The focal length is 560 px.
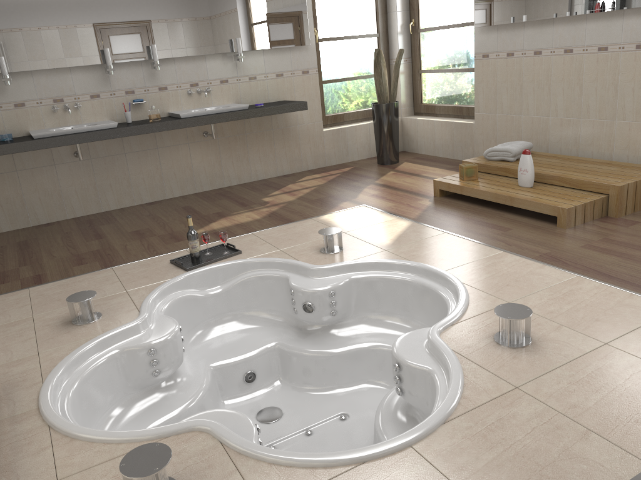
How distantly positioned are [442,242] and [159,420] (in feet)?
6.45

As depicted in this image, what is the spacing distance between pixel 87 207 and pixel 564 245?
13.2 ft

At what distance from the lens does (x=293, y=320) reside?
342 centimetres

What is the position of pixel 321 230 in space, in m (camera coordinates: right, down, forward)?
(0.01, -0.06, 3.57)

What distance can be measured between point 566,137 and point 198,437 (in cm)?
405

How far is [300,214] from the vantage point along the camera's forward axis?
14.7 ft

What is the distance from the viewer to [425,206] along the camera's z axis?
433 centimetres

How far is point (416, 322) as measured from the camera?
3195mm

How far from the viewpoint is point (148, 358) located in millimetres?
2714

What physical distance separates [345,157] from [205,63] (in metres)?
1.88

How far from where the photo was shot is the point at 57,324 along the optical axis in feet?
9.49

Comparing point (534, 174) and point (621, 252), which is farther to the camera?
point (534, 174)

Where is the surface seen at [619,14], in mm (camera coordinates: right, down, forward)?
(2188, -1652, 4064)

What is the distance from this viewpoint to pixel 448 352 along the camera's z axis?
2.24 m

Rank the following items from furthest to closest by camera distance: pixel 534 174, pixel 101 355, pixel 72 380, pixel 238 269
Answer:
pixel 534 174, pixel 238 269, pixel 101 355, pixel 72 380

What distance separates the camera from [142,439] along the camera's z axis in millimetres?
1909

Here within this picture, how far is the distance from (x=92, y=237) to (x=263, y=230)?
141 centimetres

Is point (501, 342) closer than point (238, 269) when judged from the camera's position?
Yes

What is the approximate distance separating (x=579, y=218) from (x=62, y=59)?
4.22 meters

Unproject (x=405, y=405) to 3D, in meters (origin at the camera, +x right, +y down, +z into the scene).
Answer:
(0.39, 0.77, 2.57)

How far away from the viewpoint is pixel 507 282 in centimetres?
286

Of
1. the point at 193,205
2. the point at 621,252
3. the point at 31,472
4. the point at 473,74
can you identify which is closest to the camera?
the point at 31,472
